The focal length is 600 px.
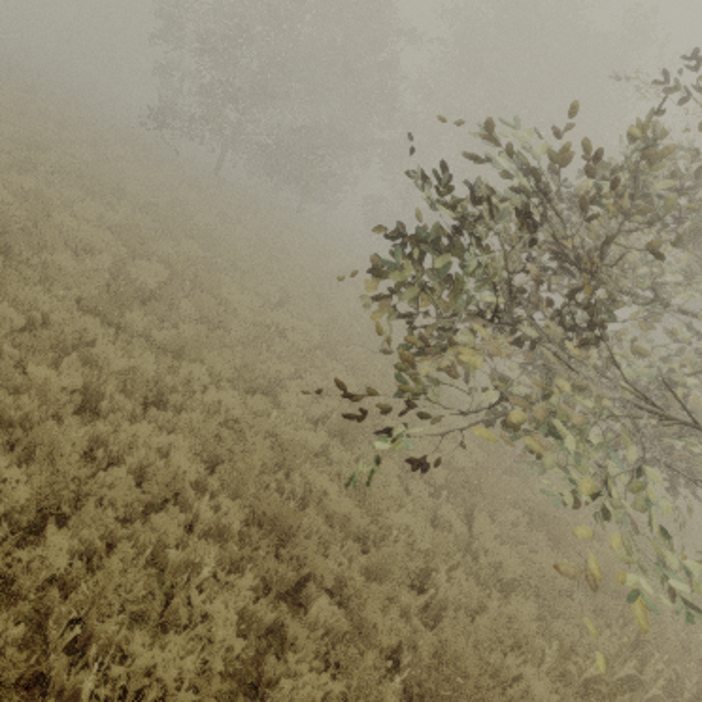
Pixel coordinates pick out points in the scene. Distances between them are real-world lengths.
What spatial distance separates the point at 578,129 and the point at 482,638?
34.1m

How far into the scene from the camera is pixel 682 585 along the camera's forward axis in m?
5.02

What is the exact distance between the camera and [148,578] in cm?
569

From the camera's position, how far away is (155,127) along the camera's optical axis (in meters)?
27.3

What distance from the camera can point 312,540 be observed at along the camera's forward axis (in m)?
6.74

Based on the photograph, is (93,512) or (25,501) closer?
(25,501)

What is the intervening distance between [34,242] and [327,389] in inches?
240

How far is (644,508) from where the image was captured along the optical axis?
18.0 ft

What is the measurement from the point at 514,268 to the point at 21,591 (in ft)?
18.8

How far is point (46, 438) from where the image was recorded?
5583 millimetres

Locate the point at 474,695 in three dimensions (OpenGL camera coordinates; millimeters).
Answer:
(1053, -3087, -6433)

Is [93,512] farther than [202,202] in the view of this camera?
No

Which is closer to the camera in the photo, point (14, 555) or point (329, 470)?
point (14, 555)

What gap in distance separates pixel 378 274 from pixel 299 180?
2607cm

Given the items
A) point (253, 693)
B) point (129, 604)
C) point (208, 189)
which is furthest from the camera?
point (208, 189)

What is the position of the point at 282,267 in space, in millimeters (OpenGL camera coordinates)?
(-2415, 2941, -20558)

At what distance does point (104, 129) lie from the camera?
28.0 metres

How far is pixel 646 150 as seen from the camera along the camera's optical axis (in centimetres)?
555

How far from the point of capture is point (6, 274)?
8269 mm

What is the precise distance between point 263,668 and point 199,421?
2.83m

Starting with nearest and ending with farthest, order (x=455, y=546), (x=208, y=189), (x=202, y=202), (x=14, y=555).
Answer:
(x=14, y=555) → (x=455, y=546) → (x=202, y=202) → (x=208, y=189)
